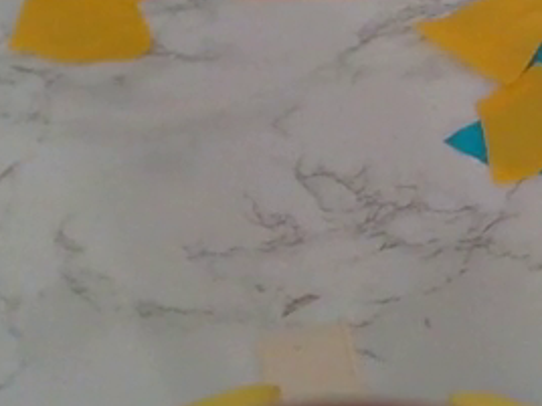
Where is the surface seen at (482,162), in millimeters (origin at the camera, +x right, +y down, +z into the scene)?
(88, -17, 323)

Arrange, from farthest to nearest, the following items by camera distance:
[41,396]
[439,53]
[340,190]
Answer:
[439,53] > [340,190] > [41,396]

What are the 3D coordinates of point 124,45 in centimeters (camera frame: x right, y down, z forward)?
(-7.1, -7.8, 39.3)

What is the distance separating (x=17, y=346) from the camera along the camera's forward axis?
0.320 metres

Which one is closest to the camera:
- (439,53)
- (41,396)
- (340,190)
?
(41,396)

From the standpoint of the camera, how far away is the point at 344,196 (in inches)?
12.87

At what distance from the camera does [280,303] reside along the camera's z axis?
1.011 feet

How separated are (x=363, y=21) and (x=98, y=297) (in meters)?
0.174

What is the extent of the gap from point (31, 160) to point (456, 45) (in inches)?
7.80

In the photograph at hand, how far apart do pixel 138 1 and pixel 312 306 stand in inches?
7.64

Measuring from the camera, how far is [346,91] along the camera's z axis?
35.4cm

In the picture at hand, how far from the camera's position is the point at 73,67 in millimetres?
392

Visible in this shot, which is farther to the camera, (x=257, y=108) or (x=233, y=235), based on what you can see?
(x=257, y=108)

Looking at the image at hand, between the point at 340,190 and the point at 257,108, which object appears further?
the point at 257,108

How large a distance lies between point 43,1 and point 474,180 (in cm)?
24.5

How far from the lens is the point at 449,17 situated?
1.199ft

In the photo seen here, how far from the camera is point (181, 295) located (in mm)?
318

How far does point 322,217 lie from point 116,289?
0.281ft

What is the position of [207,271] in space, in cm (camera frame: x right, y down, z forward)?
(-2.4, 2.6, 32.1)

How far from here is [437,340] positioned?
0.289 m

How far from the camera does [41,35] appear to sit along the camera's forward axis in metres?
0.407

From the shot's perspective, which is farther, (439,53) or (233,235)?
(439,53)

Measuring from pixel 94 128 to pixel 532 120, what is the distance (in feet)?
0.641
